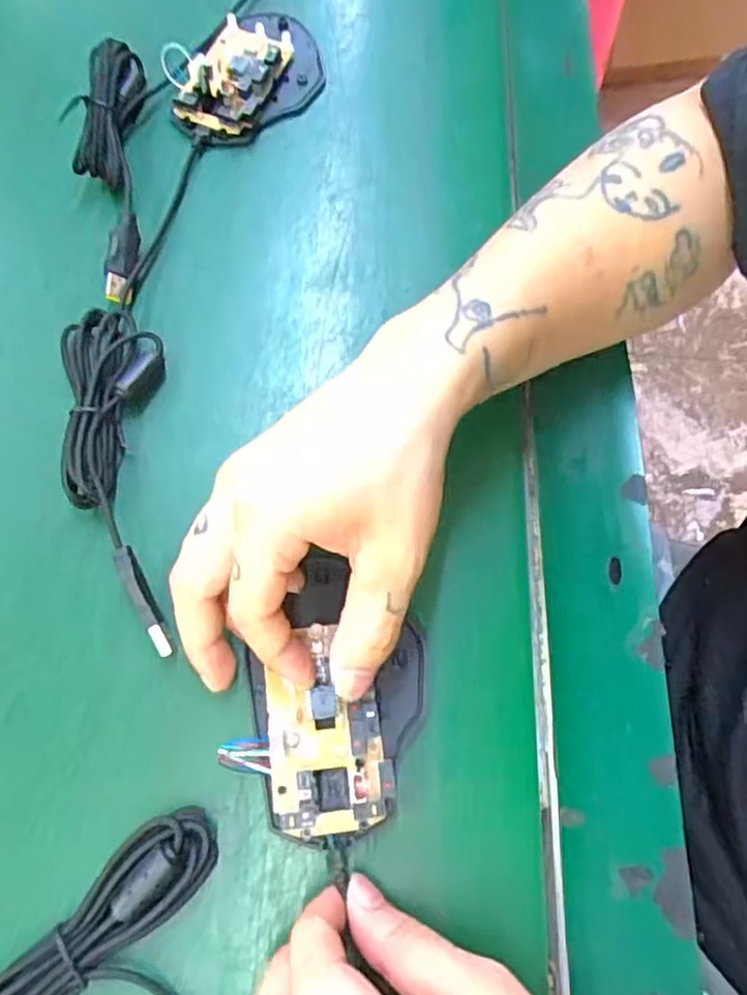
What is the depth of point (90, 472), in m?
0.292
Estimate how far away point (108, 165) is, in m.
0.349
